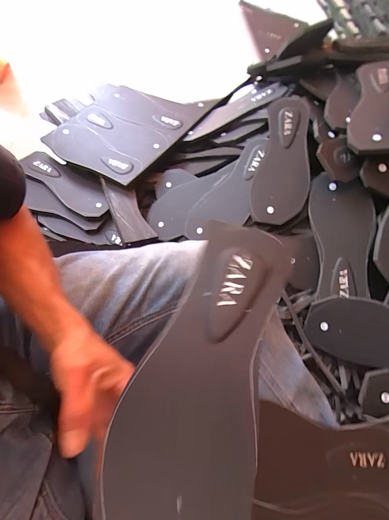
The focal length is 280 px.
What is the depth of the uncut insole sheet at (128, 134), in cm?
65.8
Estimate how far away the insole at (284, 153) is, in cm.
52.8
